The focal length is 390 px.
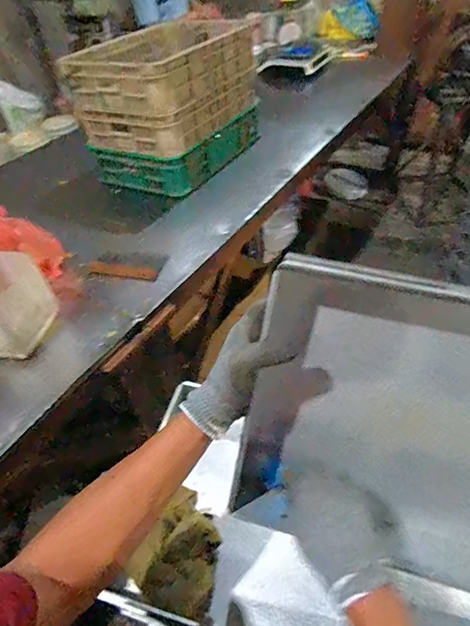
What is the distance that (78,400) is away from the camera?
33.08 inches

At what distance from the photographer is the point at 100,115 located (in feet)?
4.215

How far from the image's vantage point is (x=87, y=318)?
39.15 inches

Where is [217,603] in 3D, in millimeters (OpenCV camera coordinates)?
(-26, 419, 569)

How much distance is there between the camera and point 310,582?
1.899 feet

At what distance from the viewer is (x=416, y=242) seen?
2451 millimetres

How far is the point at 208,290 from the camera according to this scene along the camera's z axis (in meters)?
1.092

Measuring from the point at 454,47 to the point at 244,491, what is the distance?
8.565 feet

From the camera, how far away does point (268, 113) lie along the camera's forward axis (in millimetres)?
2194

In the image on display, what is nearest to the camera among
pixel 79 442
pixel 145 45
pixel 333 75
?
pixel 79 442

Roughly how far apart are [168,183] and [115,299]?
1.759ft

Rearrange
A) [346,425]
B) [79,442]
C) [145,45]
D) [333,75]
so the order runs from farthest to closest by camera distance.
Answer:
1. [333,75]
2. [145,45]
3. [79,442]
4. [346,425]

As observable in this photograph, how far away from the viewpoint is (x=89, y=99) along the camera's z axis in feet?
4.228

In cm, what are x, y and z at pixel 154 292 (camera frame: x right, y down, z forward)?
(-20.9, -5.4, 102.4)

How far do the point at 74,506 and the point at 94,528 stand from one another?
1.19 inches

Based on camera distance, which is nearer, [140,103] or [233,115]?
[140,103]

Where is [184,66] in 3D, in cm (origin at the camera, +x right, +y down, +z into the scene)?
(-14.9, -72.3, 116.0)

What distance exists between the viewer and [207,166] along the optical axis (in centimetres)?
142.9

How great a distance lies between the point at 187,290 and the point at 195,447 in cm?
65.7

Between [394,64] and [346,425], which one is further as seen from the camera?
[394,64]

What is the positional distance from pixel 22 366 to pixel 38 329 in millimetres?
90

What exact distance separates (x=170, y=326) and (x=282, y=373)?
0.557 meters
